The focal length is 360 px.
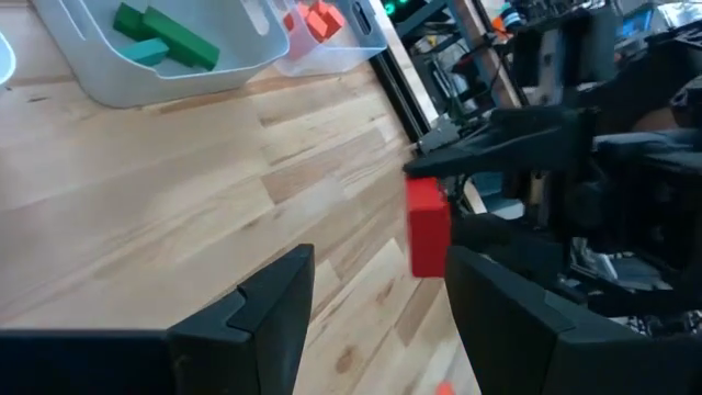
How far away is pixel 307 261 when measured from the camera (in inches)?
3.61

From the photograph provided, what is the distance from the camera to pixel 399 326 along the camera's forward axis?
0.51 m

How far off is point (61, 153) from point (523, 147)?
1.088ft

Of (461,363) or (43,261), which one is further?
(461,363)

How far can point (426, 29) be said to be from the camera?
6.889 feet

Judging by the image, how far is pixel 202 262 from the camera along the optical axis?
0.33 metres

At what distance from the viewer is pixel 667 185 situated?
0.563ft

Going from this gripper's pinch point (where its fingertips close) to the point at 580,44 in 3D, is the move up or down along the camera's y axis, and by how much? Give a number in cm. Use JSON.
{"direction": "up", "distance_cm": 10.2}

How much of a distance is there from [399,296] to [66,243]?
405mm

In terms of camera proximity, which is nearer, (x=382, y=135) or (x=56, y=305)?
(x=56, y=305)

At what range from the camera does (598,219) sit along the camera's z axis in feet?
0.60

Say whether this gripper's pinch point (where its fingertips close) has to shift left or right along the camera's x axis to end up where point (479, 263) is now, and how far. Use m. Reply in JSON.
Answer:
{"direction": "right", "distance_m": 0.022}

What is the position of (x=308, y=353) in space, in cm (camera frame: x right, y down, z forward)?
(-4.8, 16.6, 38.4)

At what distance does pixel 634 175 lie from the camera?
0.592ft

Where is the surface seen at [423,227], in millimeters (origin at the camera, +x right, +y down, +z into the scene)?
(29, 11, 148)

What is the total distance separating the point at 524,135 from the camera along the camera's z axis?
7.55 inches

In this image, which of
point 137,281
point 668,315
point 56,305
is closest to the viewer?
point 56,305

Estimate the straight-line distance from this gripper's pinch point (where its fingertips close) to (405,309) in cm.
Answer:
44.8

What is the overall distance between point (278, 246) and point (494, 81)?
1521 mm

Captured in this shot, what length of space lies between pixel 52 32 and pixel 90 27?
0.08m

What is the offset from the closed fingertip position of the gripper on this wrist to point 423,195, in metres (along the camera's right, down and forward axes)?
(0.022, -0.021, 0.052)

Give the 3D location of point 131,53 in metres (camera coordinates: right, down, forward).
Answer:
(-0.201, -0.134, 0.319)

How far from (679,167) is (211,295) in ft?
1.14

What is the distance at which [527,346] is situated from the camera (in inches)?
2.66

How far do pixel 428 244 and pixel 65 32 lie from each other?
332 mm

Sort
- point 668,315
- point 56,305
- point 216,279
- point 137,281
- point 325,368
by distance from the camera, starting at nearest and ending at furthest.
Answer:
point 56,305, point 137,281, point 216,279, point 325,368, point 668,315

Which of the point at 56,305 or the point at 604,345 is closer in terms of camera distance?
the point at 604,345
